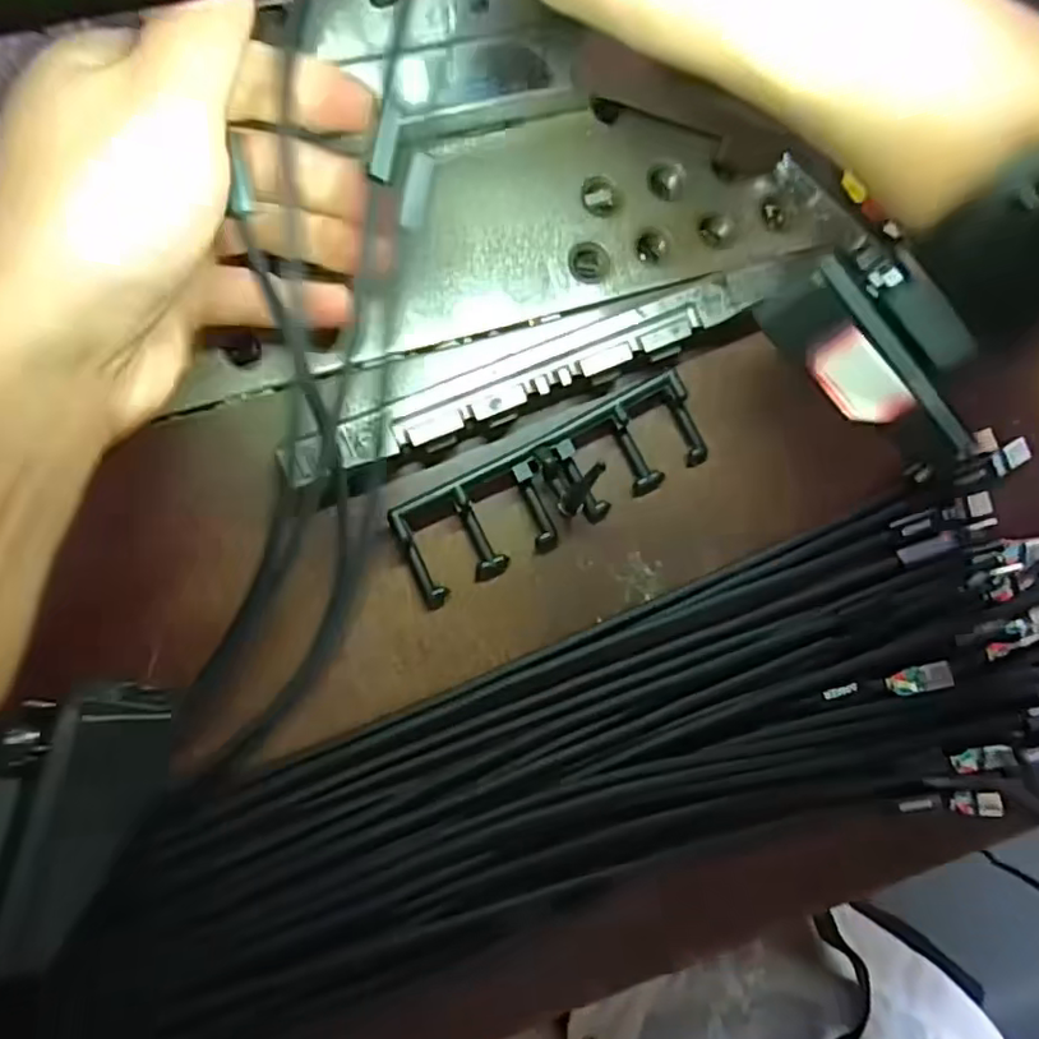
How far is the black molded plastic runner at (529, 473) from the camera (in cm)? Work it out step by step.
Edges: (400, 556), (689, 408)
Physical size: about 10.9 cm
Size in the image = sqrt((689 - 400)^2 + (556 - 408)^2) = 325 px
Focal length: about 750 px
Distance = focal length * physical size / size in the image = 750 * 10.9 / 325 = 25.2 cm
